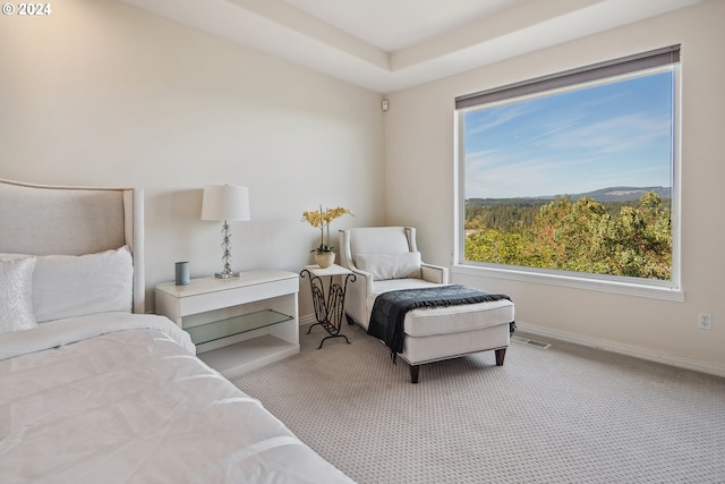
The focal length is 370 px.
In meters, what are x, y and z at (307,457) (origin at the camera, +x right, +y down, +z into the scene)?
(-0.13, 0.50, 0.87)

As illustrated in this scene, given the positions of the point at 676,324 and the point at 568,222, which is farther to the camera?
the point at 568,222

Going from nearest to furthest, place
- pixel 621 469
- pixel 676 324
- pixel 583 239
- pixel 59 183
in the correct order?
pixel 621 469
pixel 59 183
pixel 676 324
pixel 583 239

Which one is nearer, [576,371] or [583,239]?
[576,371]

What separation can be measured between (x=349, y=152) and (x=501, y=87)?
164 centimetres

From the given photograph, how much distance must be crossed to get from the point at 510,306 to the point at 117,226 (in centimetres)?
270

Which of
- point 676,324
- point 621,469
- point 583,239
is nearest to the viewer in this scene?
point 621,469

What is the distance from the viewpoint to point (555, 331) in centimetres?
332

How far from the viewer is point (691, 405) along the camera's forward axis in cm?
218

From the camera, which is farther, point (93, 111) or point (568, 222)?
point (568, 222)

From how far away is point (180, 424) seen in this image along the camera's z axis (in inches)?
38.4

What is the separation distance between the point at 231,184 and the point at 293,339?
54.7 inches

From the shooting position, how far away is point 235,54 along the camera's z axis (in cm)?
308

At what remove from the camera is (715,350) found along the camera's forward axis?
8.46 feet

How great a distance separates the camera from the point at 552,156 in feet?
11.3

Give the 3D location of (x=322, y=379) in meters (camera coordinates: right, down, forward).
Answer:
(-0.28, 0.94, 2.57)

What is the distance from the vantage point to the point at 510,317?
8.83 ft

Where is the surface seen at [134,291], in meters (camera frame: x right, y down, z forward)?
(-1.41, 0.31, 2.31)

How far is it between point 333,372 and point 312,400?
410mm

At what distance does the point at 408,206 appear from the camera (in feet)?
14.2

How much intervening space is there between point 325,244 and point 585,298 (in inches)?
95.1

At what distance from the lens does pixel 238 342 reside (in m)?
3.12

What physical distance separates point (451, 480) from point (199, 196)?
253cm
